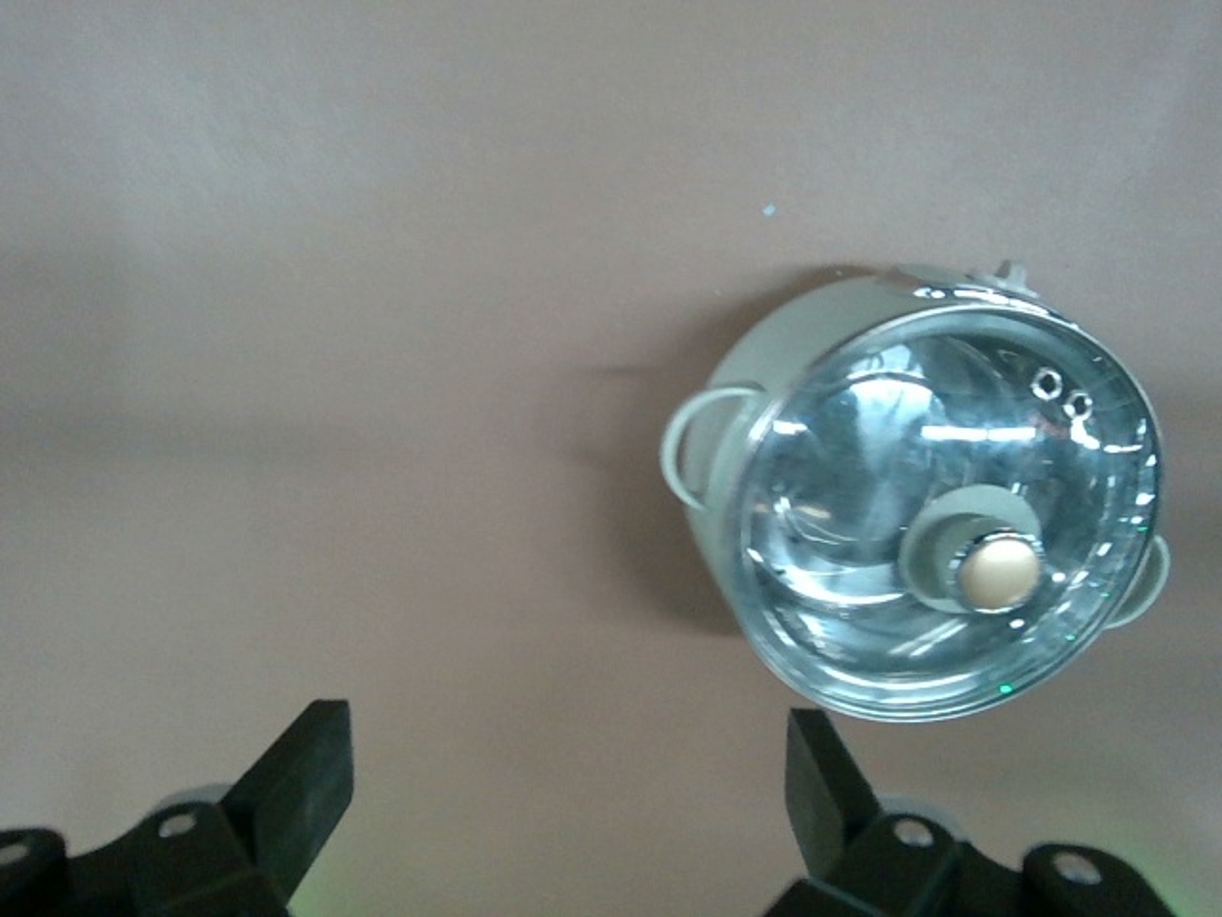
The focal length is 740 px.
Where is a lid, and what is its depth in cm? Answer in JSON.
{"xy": [944, 505], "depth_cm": 35.5}
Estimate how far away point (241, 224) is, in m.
0.453
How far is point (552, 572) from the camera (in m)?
0.538
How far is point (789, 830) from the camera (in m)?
0.622
